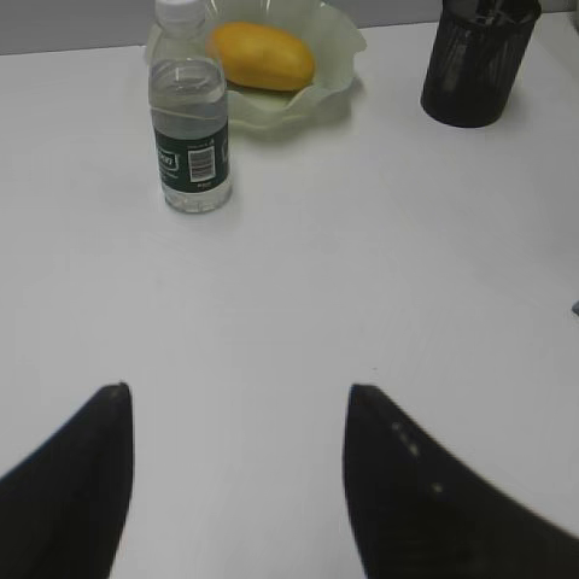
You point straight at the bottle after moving 1.2 inches to the left and 1.8 inches up.
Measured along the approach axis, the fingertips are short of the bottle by 13.6 inches.
